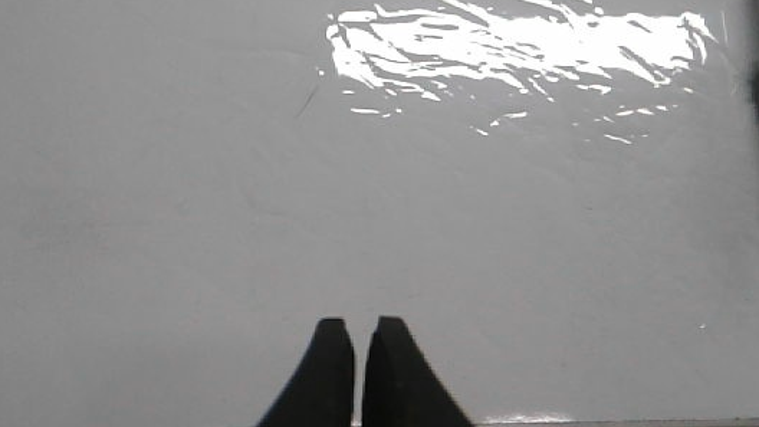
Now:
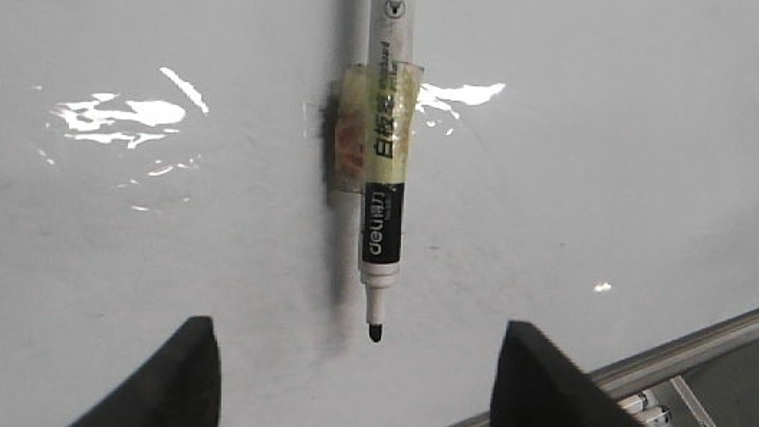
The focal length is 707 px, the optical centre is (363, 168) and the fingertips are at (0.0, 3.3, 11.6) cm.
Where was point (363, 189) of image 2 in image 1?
out of view
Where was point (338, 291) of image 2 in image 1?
out of view
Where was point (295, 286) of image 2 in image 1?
[751, 220]
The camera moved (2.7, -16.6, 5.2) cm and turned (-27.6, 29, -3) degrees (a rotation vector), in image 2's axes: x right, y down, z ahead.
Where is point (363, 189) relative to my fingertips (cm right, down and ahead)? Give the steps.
In image 1: out of view, so can't triangulate
Estimated depth ≈ 24.4 cm
Right of the camera = (x − centre x) × depth ÷ focal length = (363 − 363) × 24.4 ÷ 707 = 0.0 cm
Down from the camera = (y − centre y) × depth ÷ focal length = (189 − 168) × 24.4 ÷ 707 = 0.7 cm
Offset = (right, down, depth) − fingertips = (0.0, 0.7, 24.4) − (0.0, 3.3, 11.6) = (0.0, -2.6, 12.8) cm
If I closed now, would that point be between the fingertips? no
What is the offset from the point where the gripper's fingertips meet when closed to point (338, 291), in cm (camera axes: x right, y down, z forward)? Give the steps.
In image 1: out of view, so can't triangulate
Estimated depth ≈ 26.5 cm
Right of the camera = (x − centre x) × depth ÷ focal length = (338 − 363) × 26.5 ÷ 707 = -0.9 cm
Down from the camera = (y − centre y) × depth ÷ focal length = (291 − 168) × 26.5 ÷ 707 = 4.6 cm
Offset = (right, down, depth) − fingertips = (-0.9, 4.6, 26.5) − (0.0, 3.3, 11.6) = (-0.9, 1.3, 14.9) cm
If I closed now, would that point be between the fingertips? no
